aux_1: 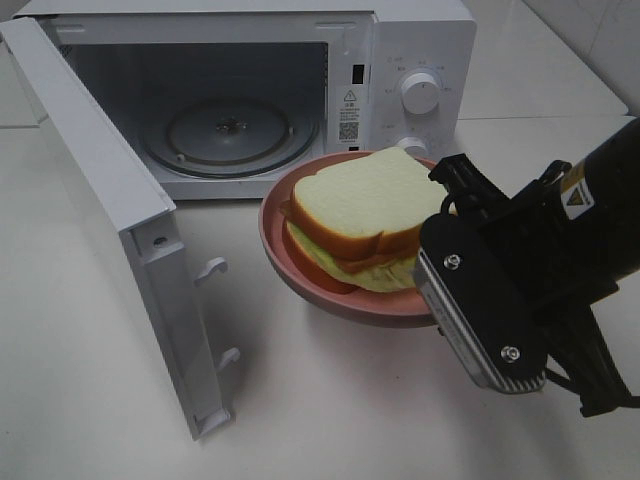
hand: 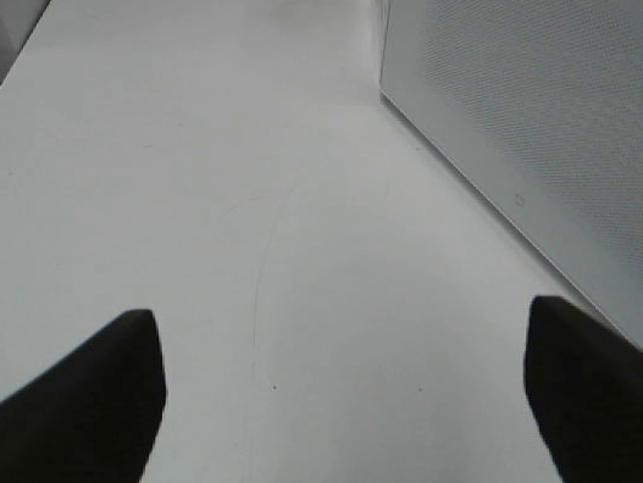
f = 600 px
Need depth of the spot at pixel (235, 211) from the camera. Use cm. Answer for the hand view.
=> around 46.1 centimeters
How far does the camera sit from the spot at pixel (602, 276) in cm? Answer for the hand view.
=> around 39.6 centimeters
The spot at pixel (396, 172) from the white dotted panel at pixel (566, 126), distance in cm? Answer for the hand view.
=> around 15.3 centimeters
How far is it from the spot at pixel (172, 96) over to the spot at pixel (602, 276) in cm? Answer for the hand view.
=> around 38.7 centimeters
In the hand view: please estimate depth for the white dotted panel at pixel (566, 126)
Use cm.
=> around 36.5 centimeters
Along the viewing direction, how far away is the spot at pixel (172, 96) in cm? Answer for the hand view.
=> around 54.8 centimeters
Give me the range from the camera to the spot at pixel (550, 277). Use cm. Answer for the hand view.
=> around 42.2 centimeters
